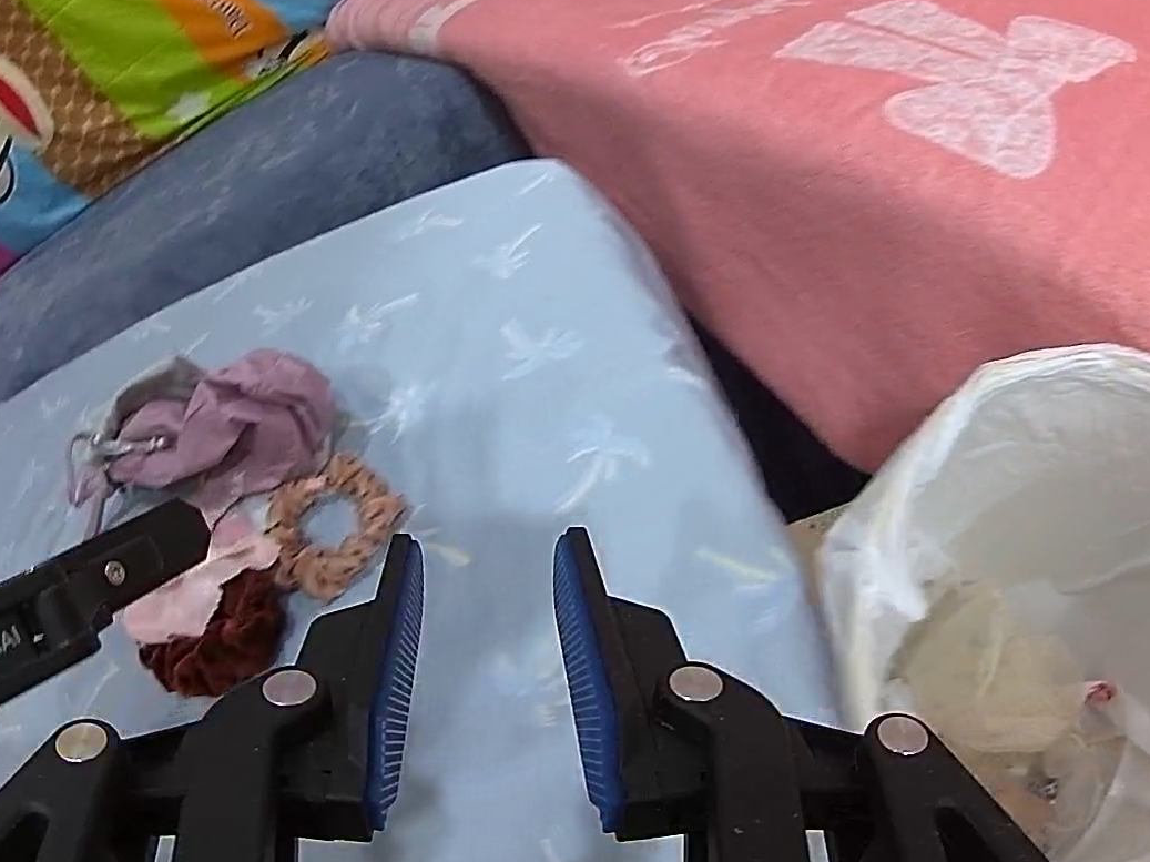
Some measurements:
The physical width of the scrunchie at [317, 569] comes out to 7.0 cm.
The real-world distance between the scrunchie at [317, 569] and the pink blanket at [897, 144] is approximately 36.8 cm.
